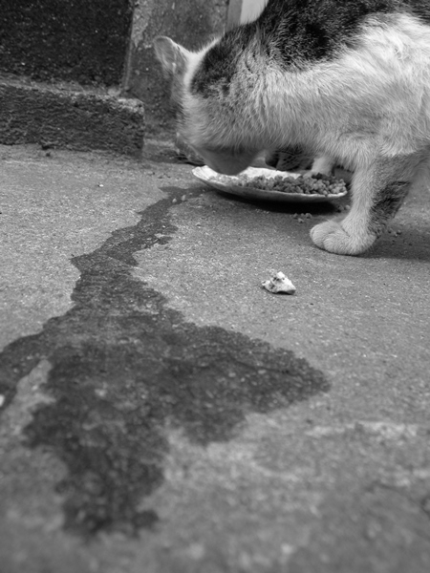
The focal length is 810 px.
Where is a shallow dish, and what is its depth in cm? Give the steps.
Location: (254, 192)
Edge pixels: (193, 173), (344, 196)
Size in pixels = √((344 − 193)² + (196 − 173)²) = 153 px
True size ≈ 17.0 cm
Distance = focal length × true size ÷ size in pixels = 810 × 17.0 ÷ 153 = 90.0 cm
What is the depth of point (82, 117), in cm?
98.1
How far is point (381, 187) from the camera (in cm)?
76.9
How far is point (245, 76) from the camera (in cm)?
78.6
